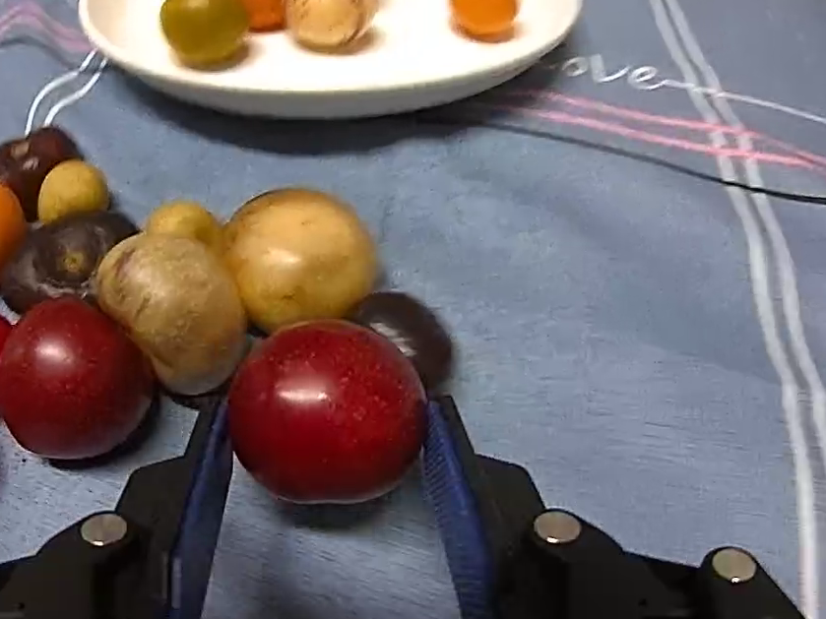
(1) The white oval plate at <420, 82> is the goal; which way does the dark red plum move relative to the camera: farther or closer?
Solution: Farther.
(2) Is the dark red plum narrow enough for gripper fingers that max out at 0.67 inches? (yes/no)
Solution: No.
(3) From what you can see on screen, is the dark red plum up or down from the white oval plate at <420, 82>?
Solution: Down.
